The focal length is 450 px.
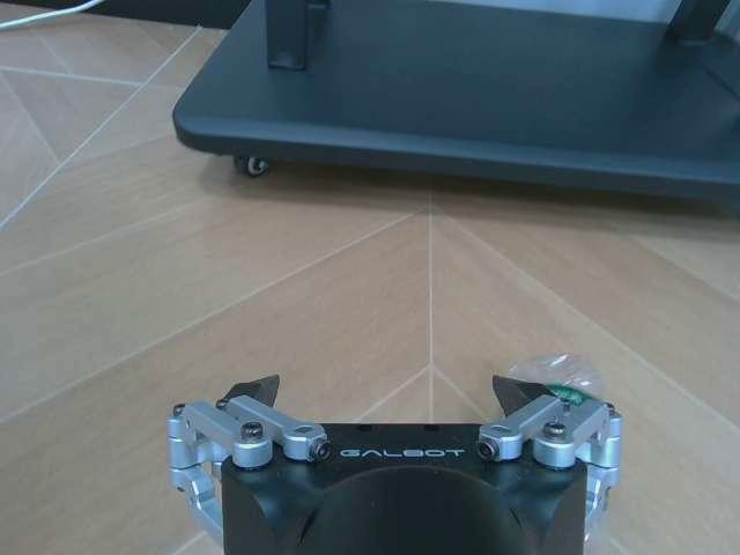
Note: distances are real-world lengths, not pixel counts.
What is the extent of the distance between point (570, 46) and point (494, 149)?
29.9cm

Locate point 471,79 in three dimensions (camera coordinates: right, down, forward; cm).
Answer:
(11.8, -22.1, 49.0)

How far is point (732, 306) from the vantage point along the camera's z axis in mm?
402

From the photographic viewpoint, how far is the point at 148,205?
44.2cm

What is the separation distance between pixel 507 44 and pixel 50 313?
1.897ft

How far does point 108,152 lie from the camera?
49.9cm

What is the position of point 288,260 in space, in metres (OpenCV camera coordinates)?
(-0.067, -0.018, 0.404)

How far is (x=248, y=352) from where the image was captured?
336 mm

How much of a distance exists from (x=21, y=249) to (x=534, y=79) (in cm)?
54.2

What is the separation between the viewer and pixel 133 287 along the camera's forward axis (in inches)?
14.58

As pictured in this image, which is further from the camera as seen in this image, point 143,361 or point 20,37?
point 20,37

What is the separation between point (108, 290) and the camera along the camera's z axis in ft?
1.199

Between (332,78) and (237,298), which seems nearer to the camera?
(237,298)

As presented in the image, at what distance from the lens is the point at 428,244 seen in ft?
1.413

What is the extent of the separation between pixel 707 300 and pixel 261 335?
396 millimetres

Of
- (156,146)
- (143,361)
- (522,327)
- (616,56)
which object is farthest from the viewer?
(616,56)

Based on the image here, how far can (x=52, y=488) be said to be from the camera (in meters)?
0.262

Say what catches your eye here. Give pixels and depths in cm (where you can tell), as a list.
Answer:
- greenish bottle (563, 380)
- wooden floor (140, 288): 37.0 cm
